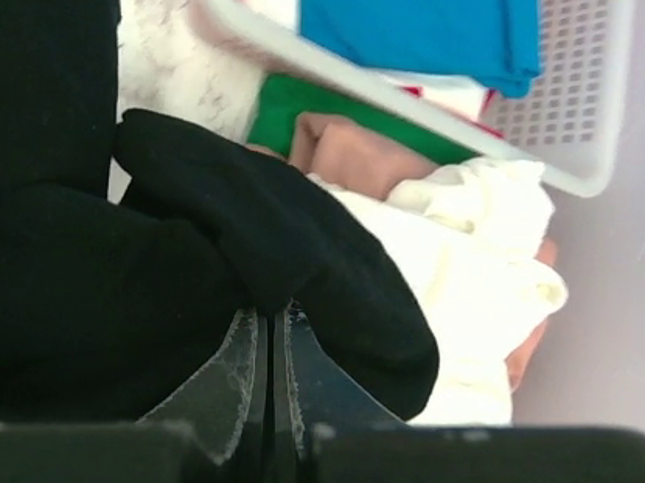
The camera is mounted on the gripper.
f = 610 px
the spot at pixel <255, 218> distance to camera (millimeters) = 155
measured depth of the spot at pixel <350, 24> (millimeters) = 386
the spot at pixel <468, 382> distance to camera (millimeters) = 388
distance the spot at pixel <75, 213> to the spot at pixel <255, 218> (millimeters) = 48
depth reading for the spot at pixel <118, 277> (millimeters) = 157
